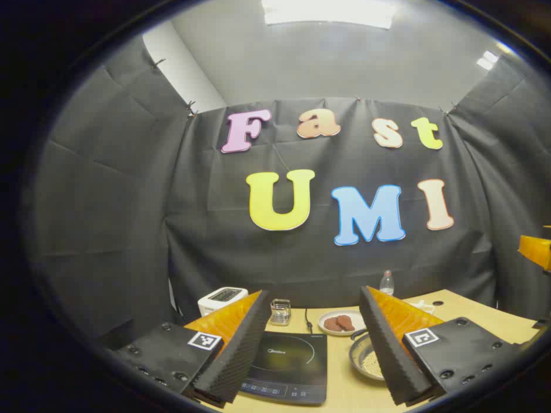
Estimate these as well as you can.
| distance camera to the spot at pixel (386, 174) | 34.9 in. |
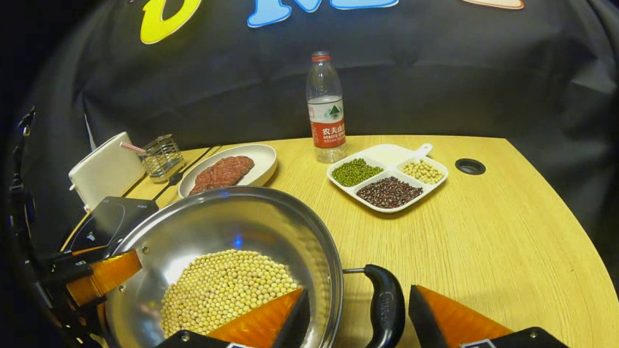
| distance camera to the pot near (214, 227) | 10.3 in. |
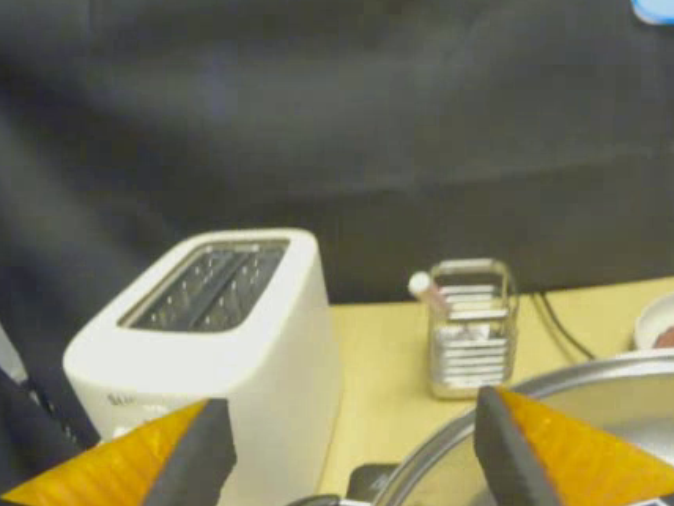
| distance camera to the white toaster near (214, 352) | 9.8 in. |
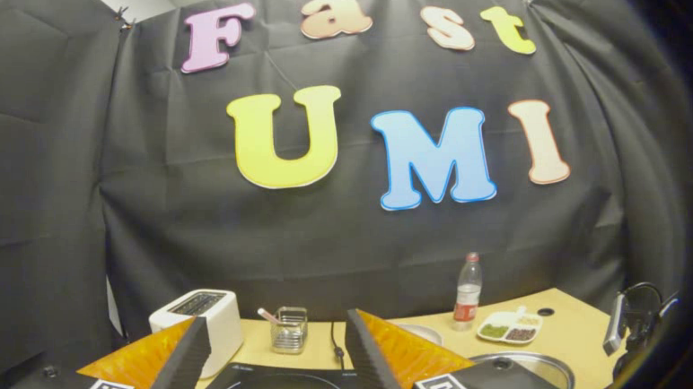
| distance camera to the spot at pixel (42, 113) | 19.0 in. |
